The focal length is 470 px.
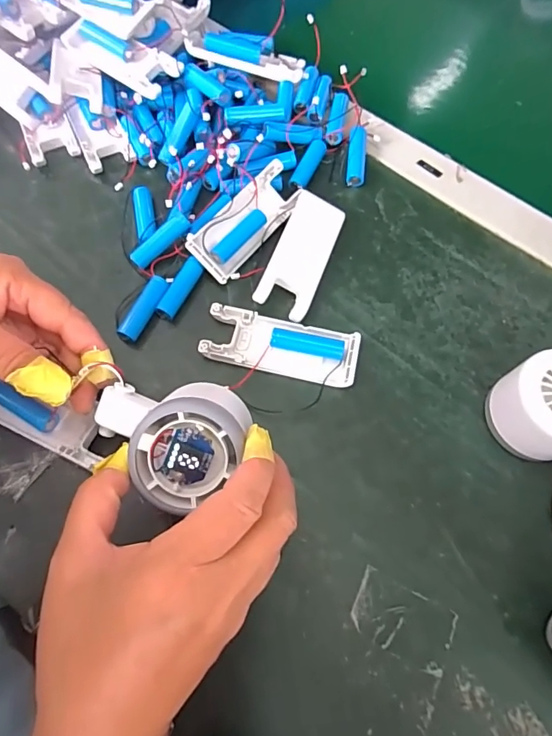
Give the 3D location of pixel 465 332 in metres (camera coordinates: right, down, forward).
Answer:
(0.137, -0.026, 0.337)

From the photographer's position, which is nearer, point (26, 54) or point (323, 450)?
point (323, 450)

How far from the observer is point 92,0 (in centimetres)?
37.8

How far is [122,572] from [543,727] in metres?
0.234

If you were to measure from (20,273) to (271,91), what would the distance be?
0.290m

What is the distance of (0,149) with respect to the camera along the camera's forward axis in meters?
0.393

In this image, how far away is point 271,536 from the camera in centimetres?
21.3

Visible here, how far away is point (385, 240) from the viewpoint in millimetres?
366

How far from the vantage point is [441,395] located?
0.320m

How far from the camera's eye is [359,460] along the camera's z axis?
0.302 meters

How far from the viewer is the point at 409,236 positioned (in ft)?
1.203

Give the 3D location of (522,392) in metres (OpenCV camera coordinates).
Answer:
(0.143, 0.014, 0.273)

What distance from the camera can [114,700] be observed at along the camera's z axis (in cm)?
18.5

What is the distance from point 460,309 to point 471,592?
186 millimetres

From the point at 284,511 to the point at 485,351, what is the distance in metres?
0.200

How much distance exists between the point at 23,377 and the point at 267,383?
0.486 feet

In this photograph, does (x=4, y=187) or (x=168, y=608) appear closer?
(x=168, y=608)

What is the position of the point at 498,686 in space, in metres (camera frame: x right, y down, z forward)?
(0.120, 0.171, 0.260)

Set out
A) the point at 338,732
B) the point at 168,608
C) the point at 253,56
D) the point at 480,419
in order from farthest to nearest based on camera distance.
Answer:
the point at 253,56 > the point at 480,419 > the point at 338,732 > the point at 168,608

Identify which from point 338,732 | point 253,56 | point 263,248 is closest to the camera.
point 338,732

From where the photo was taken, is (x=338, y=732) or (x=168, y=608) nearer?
(x=168, y=608)

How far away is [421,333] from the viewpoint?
0.337m

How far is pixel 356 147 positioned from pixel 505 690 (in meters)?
0.376
